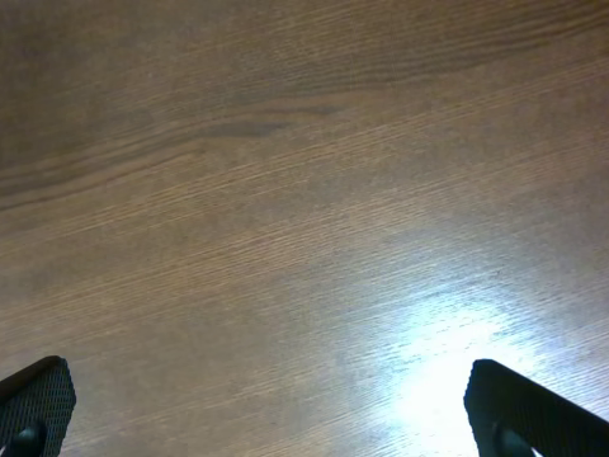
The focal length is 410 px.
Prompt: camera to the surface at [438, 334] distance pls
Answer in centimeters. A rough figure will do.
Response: 33 cm from the camera.

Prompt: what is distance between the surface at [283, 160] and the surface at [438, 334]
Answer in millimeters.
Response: Roughly 177 mm in a straight line.

